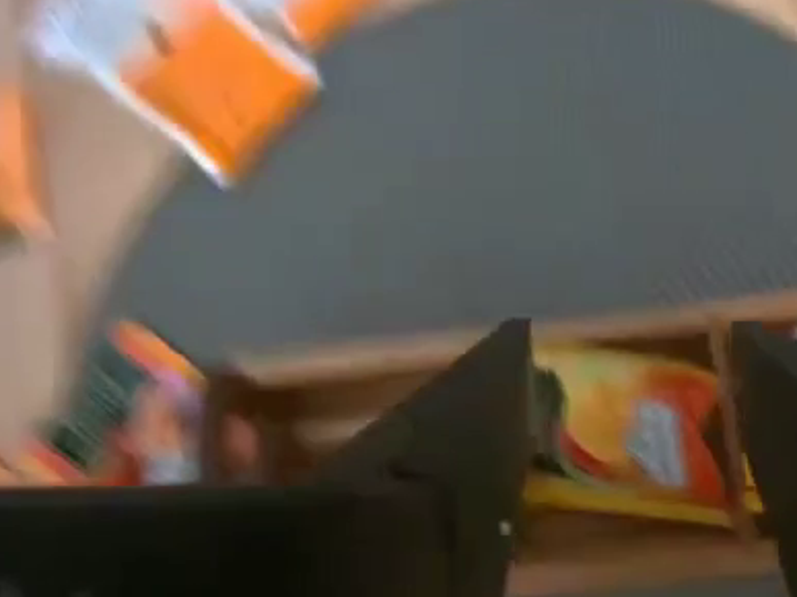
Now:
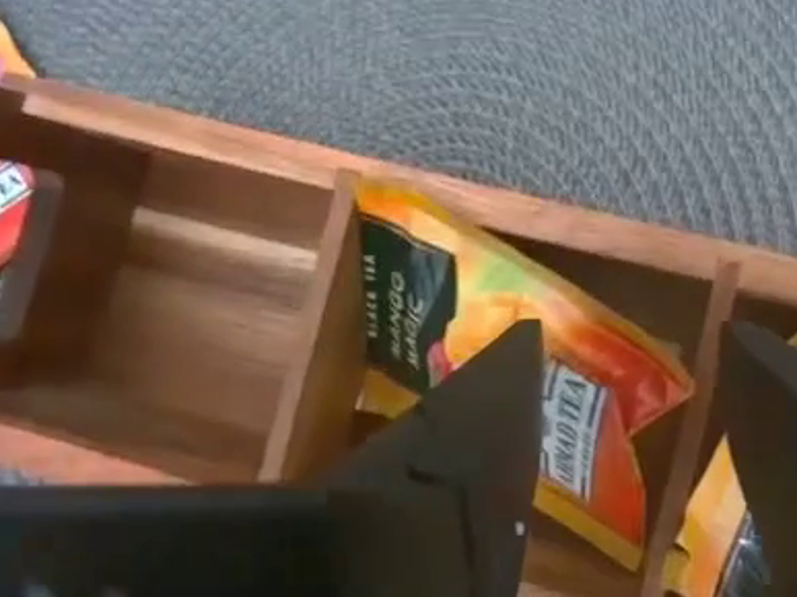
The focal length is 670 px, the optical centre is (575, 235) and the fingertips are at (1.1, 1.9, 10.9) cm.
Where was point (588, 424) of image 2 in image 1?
[674, 435]
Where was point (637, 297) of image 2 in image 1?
[675, 350]
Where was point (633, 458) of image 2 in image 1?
[707, 451]
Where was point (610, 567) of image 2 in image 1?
[718, 526]
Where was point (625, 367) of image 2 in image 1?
[684, 395]
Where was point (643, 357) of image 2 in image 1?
[688, 383]
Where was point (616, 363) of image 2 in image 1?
[678, 394]
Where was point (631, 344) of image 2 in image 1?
[685, 379]
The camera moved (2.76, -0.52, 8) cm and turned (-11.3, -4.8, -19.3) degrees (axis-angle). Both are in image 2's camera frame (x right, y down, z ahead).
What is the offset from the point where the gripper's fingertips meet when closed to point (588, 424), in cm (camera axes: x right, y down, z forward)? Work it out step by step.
Same point in image 1: (674, 435)
Lens distortion: small
Corrected for the turn = (674, 435) rotated by (11.3, 4.8, 19.3) degrees = (678, 331)
Parallax in y = 331 - 424 = -93 px
Pixels from centre = 331 - 235 = 96 px
Depth = (focal length * move down - pixels from centre * move ahead) / parallax = (670 * (-0.52) - 96 * 8) / (-93) = (-348.4 - 768) / (-93) = -1116.4 / (-93) = 12.0 cm
Right of the camera = (x - centre x) * depth / focal length = (588 - 575) * 12.0 / 670 = 0.2 cm
Down from the camera = (y - centre y) * depth / focal length = (424 - 235) * 12.0 / 670 = 3.4 cm
From the fingertips = (right, down, depth) - fingertips = (0.2, 3.4, 12.0) - (1.1, 1.9, 10.9) = (-0.9, 1.5, 1.1) cm
If I closed now, would that point be between the fingertips? no
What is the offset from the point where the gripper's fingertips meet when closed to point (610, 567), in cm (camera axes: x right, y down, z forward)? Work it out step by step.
Same point in image 1: (718, 526)
Lens distortion: small
Corrected for the turn = (718, 526) rotated by (11.3, 4.8, 19.3) degrees = (687, 422)
Parallax in y = 422 - 567 = -145 px
Pixels from centre = 422 - 235 = 187 px
Depth = (focal length * move down - pixels from centre * move ahead) / parallax = (670 * (-0.52) - 187 * 8) / (-145) = (-348.4 - 1496) / (-145) = -1844.4 / (-145) = 12.7 cm
Right of the camera = (x - centre x) * depth / focal length = (610 - 575) * 12.7 / 670 = 0.7 cm
Down from the camera = (y - centre y) * depth / focal length = (567 - 235) * 12.7 / 670 = 6.3 cm
From the fingertips = (right, down, depth) - fingertips = (0.7, 6.3, 12.7) - (1.1, 1.9, 10.9) = (-0.4, 4.4, 1.8) cm
If I closed now, would that point be between the fingertips? no
